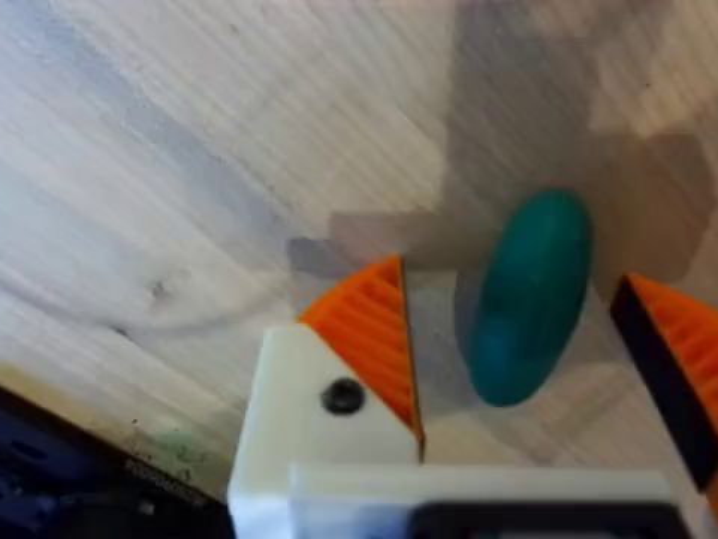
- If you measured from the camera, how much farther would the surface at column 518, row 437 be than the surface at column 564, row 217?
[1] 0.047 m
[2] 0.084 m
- [2] 0.084 m
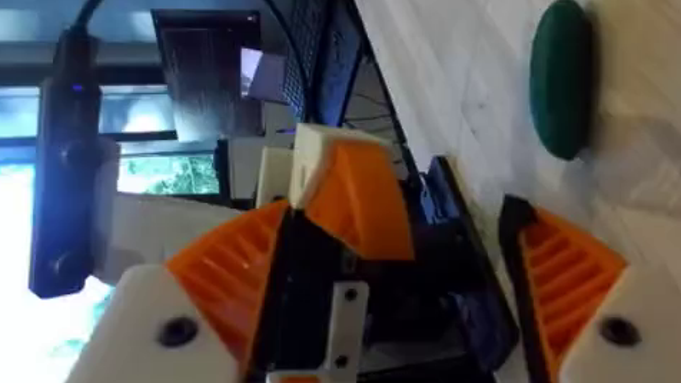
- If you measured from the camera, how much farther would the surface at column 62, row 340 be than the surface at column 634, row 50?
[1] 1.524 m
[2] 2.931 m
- [2] 2.931 m
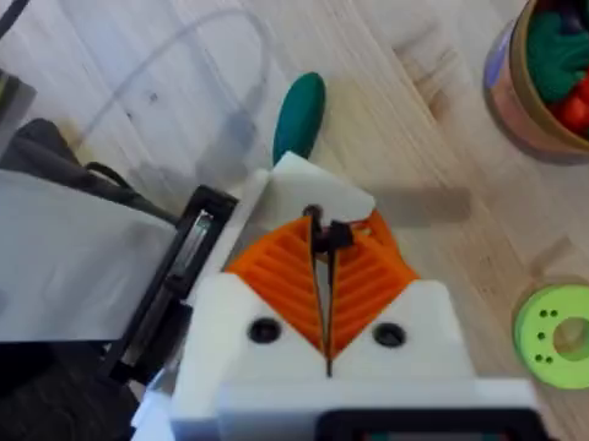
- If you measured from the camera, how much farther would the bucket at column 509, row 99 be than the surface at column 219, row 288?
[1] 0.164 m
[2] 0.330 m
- [1] 0.164 m
